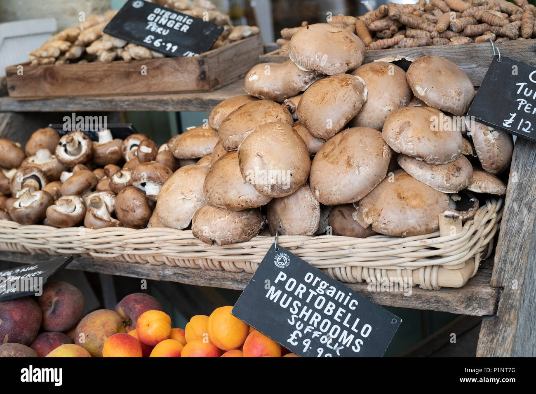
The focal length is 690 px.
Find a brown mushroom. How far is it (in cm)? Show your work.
Position in the image: (349, 165)
Endpoints: (315, 197), (380, 137)
Apparent size = √((380 − 315)² + (197 − 137)²) = 88 px
Real size ≈ 9.3 cm
Distance from the camera = focal length × real size / apparent size = 690 × 9.3 / 88 = 72.9 cm
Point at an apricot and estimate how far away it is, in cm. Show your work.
Position in the image: (226, 329)
Endpoints: (213, 311), (239, 346)
Apparent size = √((239 − 213)² + (346 − 311)²) = 44 px
Real size ≈ 4.5 cm
Distance from the camera = focal length × real size / apparent size = 690 × 4.5 / 44 = 70.6 cm
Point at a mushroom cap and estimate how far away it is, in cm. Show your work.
Position in the image: (401, 206)
Endpoints: (356, 209), (448, 204)
Apparent size = √((448 − 356)² + (209 − 204)²) = 92 px
Real size ≈ 9.6 cm
Distance from the camera = focal length × real size / apparent size = 690 × 9.6 / 92 = 72.0 cm
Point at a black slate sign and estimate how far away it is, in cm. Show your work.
Position in the image: (312, 310)
Endpoints: (248, 284), (389, 341)
Apparent size = √((389 − 248)² + (341 − 284)²) = 152 px
Real size ≈ 15.6 cm
Distance from the camera = focal length × real size / apparent size = 690 × 15.6 / 152 = 70.8 cm
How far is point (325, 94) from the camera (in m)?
0.76
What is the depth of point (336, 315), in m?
0.71
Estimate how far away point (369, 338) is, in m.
0.70
